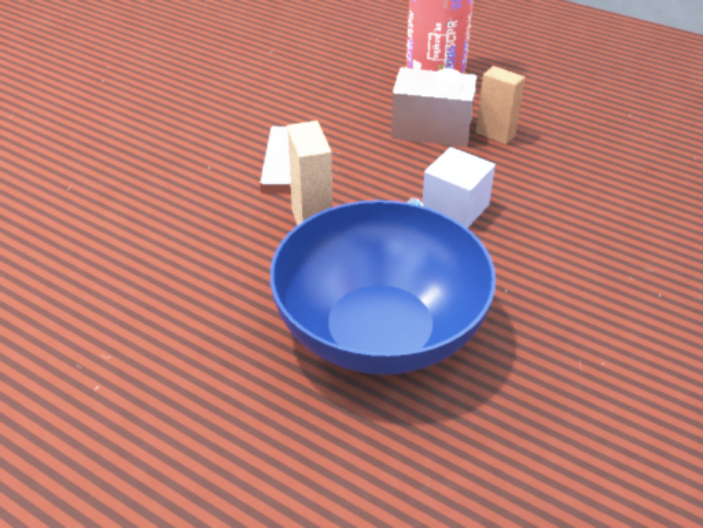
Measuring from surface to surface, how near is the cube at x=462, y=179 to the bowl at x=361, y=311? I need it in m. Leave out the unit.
0.047

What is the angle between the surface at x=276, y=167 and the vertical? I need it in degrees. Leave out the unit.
90

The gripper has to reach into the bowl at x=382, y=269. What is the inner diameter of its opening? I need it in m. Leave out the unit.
0.130

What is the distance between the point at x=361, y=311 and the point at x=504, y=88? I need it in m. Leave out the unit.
0.234

